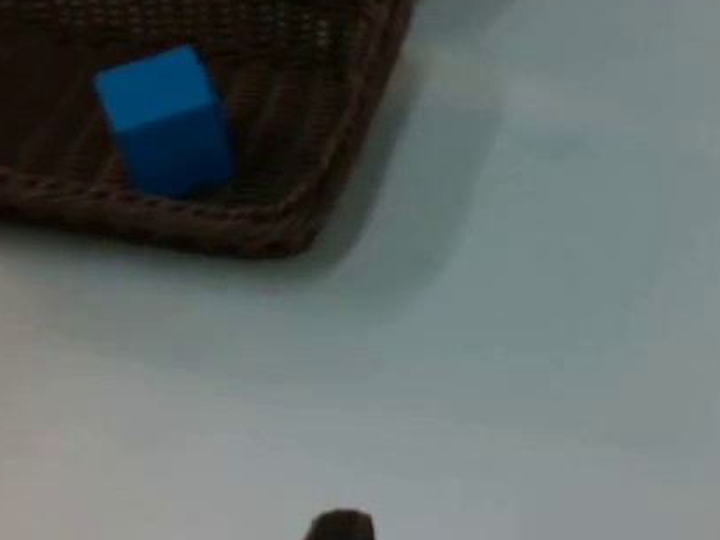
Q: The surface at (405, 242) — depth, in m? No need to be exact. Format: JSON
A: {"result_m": 0.53}
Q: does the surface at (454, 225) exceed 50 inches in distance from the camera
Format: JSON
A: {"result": false}
